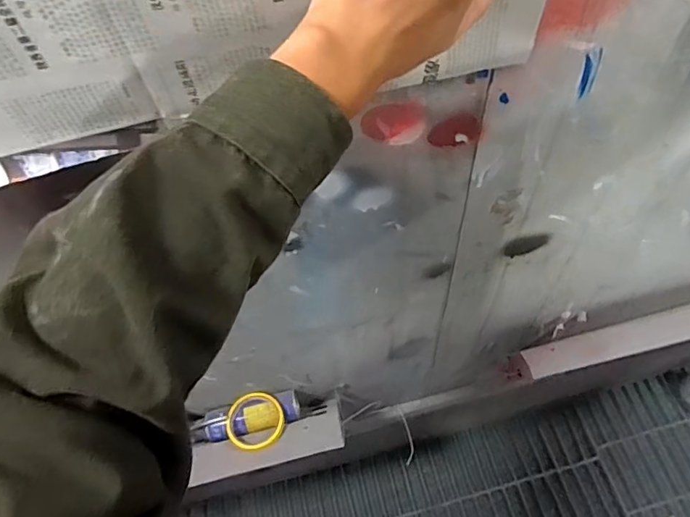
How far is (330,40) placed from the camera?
27.2 centimetres

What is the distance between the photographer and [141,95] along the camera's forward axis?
1.145 ft

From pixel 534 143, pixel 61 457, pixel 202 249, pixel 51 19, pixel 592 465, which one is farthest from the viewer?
pixel 592 465

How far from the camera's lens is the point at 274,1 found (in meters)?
0.31

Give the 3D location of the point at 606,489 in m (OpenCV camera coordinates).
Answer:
(0.733, 0.649, 1.395)

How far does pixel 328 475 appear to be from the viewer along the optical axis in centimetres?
148.3

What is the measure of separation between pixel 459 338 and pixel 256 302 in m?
0.41

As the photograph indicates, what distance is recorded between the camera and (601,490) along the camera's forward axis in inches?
54.77

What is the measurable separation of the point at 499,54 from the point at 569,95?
100 millimetres

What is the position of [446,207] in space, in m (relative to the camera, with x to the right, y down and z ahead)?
(0.108, -0.054, 0.538)

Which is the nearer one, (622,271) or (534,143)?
(534,143)

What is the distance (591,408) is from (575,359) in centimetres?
82.6

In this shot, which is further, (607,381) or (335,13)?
(607,381)

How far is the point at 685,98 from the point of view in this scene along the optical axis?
0.47 m

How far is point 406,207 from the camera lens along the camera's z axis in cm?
52.3

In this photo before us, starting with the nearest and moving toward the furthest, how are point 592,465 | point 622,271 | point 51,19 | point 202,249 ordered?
point 202,249 → point 51,19 → point 622,271 → point 592,465

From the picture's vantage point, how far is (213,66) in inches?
13.51

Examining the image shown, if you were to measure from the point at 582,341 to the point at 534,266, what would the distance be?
0.27 m

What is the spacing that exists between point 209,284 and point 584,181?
1.468ft

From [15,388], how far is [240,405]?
65.8 centimetres

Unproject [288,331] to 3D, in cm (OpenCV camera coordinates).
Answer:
(-7.6, 10.0, 70.0)

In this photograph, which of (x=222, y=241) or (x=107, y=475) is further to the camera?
(x=222, y=241)

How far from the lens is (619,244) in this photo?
0.71 m
